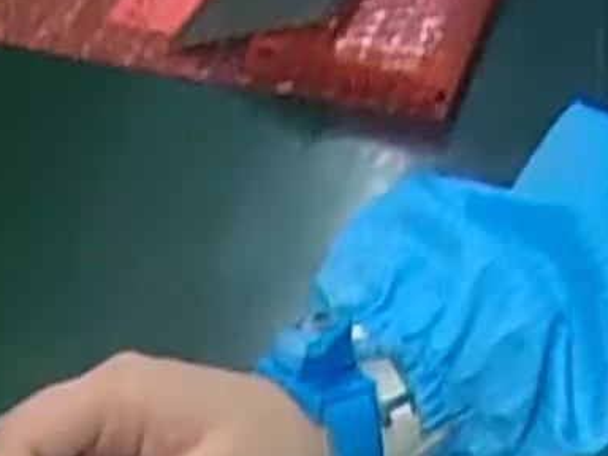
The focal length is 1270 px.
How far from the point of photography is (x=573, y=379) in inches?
15.50

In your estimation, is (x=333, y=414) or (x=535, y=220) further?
(x=535, y=220)

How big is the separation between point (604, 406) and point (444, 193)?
0.094 metres

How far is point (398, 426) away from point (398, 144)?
0.705 ft

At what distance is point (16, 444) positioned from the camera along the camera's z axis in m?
0.324

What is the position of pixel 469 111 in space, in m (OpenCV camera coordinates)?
(0.075, -0.053, 0.588)

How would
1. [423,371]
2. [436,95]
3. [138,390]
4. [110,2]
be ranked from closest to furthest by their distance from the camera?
1. [138,390]
2. [423,371]
3. [436,95]
4. [110,2]

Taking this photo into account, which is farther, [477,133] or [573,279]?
[477,133]

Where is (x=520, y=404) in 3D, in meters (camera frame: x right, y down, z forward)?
(0.065, 0.054, 0.394)

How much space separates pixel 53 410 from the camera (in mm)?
333

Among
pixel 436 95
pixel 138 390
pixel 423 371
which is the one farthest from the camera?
pixel 436 95

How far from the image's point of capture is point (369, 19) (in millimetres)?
571

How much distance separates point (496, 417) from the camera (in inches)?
15.60

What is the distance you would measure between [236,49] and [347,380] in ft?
0.880

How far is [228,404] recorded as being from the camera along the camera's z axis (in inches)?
14.15

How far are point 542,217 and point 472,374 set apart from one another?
0.205 feet

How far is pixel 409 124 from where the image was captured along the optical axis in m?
0.580

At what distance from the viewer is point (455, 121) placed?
58.4 centimetres

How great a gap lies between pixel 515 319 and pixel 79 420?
13.8cm

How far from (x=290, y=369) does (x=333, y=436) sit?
23 millimetres

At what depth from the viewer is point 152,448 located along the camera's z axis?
1.134ft

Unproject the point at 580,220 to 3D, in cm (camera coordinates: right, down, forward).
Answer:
(8.9, -0.2, 41.9)

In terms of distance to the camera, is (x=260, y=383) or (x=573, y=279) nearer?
(x=260, y=383)
